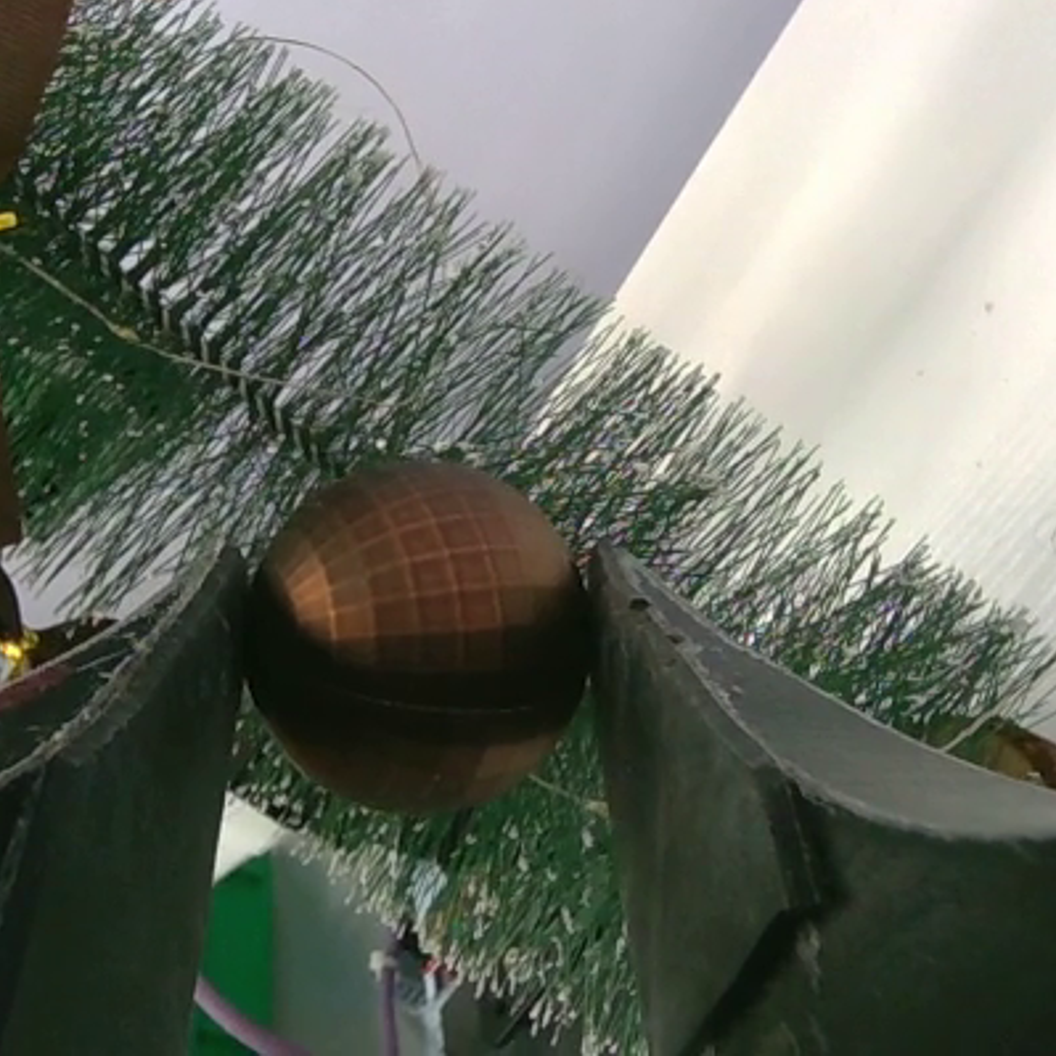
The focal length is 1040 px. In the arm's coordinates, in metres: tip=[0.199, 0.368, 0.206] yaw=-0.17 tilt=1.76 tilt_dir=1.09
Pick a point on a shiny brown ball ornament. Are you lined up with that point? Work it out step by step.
Shiny brown ball ornament: pixel (414, 639)
Where the gripper would land if lowered straight down: (421, 570)
Offset right in the picture ~ 0.006 m
Offset up in the picture ~ -0.023 m
Picture right, in the arm's axes = (cos(yaw), sin(yaw)) = (cos(-0.17), sin(-0.17)) = (0.986, -0.169)
Picture up, in the arm's axes = (-sin(yaw), cos(yaw)) = (0.169, 0.986)
Move = offset right * picture right + offset up * picture up = 0.006 * (0.986, -0.169) + (-0.023) * (0.169, 0.986) = (0.002, -0.024) m
Target = tip + move = (0.199, 0.368) + (0.002, -0.024) = (0.201, 0.344) m
Length of the move = sqrt(0.002**2 + (-0.024)**2) = 0.024 m
Lined up (within 0.02 m)? 0.024 >= 0.02, so no
